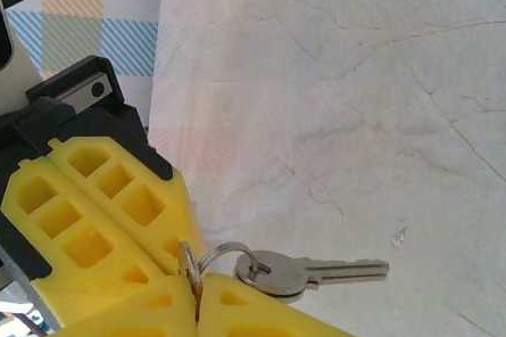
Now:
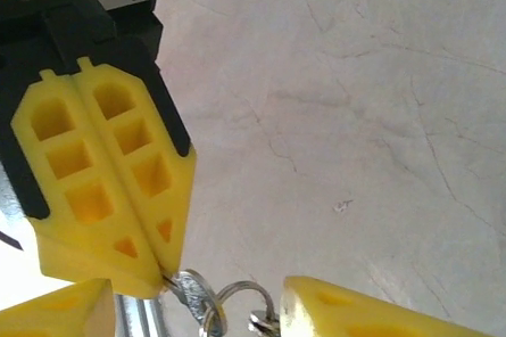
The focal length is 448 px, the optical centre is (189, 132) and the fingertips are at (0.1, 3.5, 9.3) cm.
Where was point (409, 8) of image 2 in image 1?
[381, 0]
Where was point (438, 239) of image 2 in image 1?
out of view
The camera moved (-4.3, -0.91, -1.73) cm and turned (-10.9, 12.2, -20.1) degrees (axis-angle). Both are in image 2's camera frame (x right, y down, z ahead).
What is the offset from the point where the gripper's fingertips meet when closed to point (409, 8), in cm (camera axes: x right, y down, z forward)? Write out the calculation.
In image 1: (381, 0)
Lens distortion: small
With the camera's turn undone = (381, 0) rotated by (10.9, -12.2, 20.1) degrees = (332, -24)
Shift in x = 332 - 409 = -77 px
Pixels from centre = 332 - 189 = 143 px
Depth = (focal length · move right - pixels from centre · move ahead) / shift = (448 · (-4.3) - 143 · (-1.73)) / (-77) = (-1926.4 - (-247.39)) / (-77) = -1679.01 / (-77) = 21.8 cm
Right of the camera = (x - centre x) · depth / focal length = (409 - 189) · 21.8 / 448 = 10.7 cm
Down from the camera = (y - centre y) · depth / focal length = (8 - 132) · 21.8 / 448 = -6.0 cm
From the fingertips = (right, down, depth) - fingertips = (10.7, -6.0, 21.8) - (0.1, 3.5, 9.3) = (10.6, -9.5, 12.5) cm
Between the fingers? no
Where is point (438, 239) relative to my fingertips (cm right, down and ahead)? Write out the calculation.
In image 1: out of view, so can't triangulate
Depth ≈ 17.6 cm
Right of the camera = (x - centre x) · depth / focal length = (438 - 189) · 17.6 / 448 = 9.8 cm
Down from the camera = (y - centre y) · depth / focal length = (239 - 132) · 17.6 / 448 = 4.2 cm
From the fingertips = (right, down, depth) - fingertips = (9.8, 4.2, 17.6) - (0.1, 3.5, 9.3) = (9.7, 0.7, 8.3) cm
Between the fingers? no
